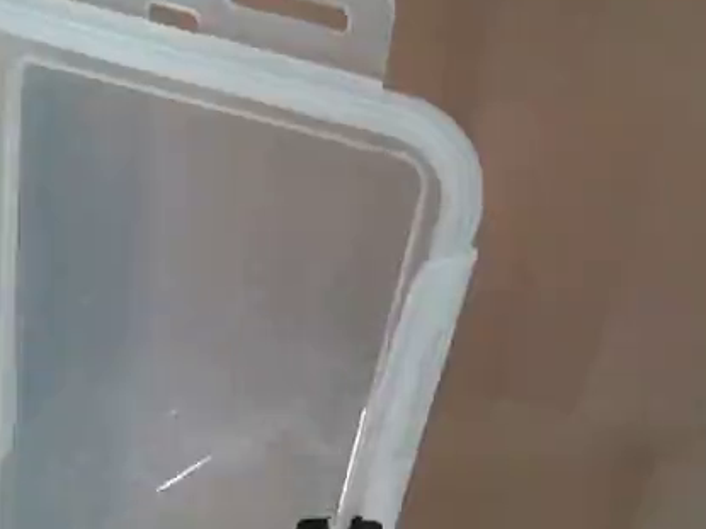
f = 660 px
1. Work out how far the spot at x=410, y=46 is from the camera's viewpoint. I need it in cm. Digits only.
28.6
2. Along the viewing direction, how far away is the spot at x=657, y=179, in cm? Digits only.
31.5
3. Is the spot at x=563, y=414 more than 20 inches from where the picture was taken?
no
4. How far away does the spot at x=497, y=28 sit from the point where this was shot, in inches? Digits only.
11.3
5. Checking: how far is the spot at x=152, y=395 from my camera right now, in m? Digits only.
0.316
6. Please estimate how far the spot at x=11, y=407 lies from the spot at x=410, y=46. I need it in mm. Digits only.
246
